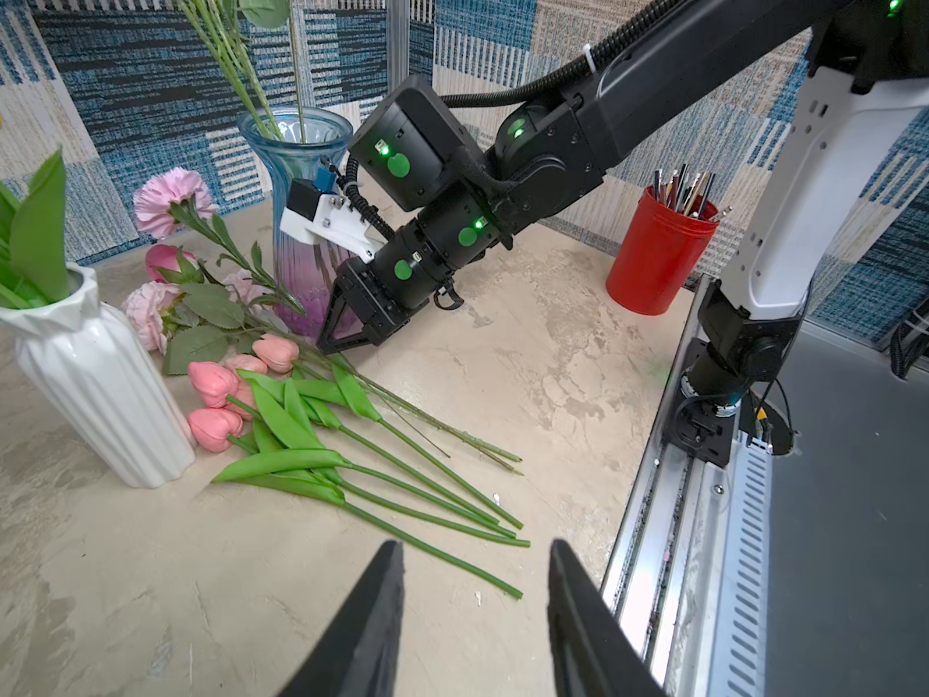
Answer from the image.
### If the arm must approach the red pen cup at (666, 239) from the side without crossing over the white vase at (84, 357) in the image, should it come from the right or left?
right

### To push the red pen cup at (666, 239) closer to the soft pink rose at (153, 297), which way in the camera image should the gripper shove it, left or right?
left

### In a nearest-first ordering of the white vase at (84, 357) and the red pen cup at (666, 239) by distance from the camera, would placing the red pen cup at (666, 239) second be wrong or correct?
correct

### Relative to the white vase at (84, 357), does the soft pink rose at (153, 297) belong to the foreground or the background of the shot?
the background

